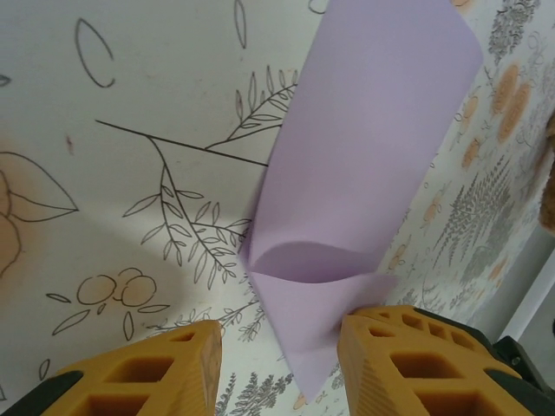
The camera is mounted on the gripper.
Q1. How far off is the surface at column 257, row 195 from whoever took this picture, in millimetres? Answer in JSON.
A1. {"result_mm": 99}

Q2. The surface at column 451, row 80 — depth, in millimetres? Answer in JSON.
A2. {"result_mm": 147}

Q3. What distance is the surface at column 256, row 240 from the camera at, in millimetres? Answer in JSON.
A3. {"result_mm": 107}

Q4. is the surface at column 85, row 367 behind the surface at column 413, row 303 depth-wise
Answer in JSON.
A4. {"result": false}

Q5. Say the depth of the surface at column 89, row 376. (in millimetres) Answer in JSON.
A5. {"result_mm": 63}

Q6. depth of the surface at column 438, row 157
(in millimetres) Answer in JSON.
A6. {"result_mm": 174}

